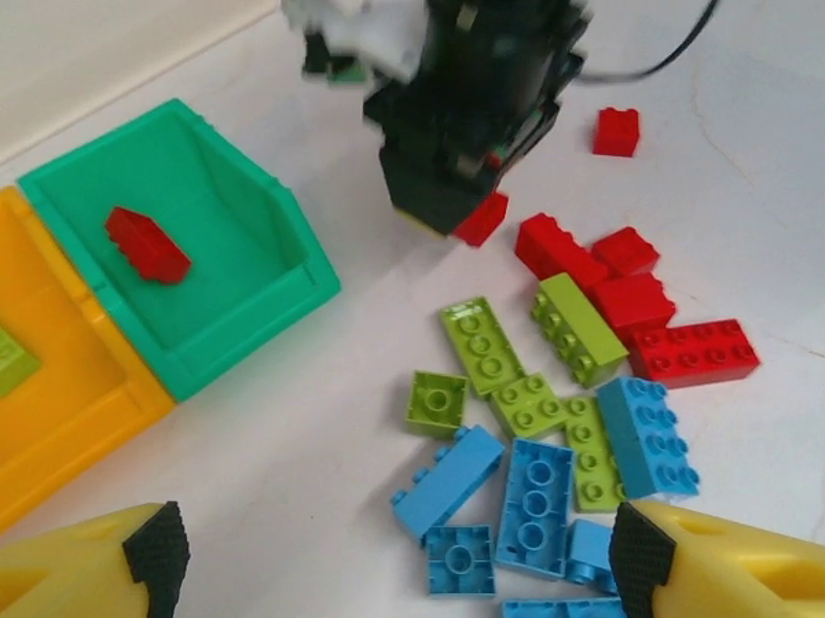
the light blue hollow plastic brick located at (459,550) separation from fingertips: 186 millimeters
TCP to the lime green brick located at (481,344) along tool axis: 229 millimeters
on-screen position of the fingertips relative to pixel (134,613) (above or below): Above
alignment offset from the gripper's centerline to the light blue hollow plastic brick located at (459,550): Right 33 millimeters, then down 138 millimeters
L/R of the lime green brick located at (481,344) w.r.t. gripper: Right
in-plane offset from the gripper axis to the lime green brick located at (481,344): Right 56 millimeters, then down 81 millimeters
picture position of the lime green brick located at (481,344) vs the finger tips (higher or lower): Higher
